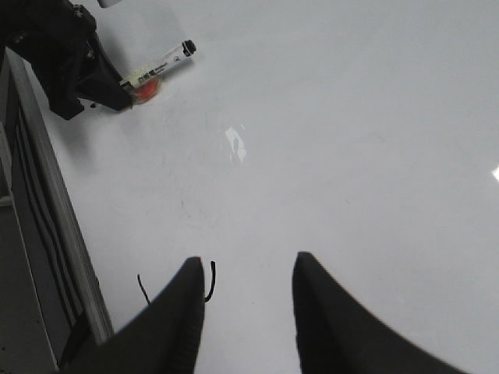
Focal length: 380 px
Relative to the gripper's current aim, how far over and up or down is the white marker seen at (185, 50)? Use millimeters. Leave out the unit. Positive means right and down.
-66, -56

How far ahead of your fingertips is the white marker seen at (185, 50), counting only the way the gripper faces? Use millimeters. Leave out the unit.
325

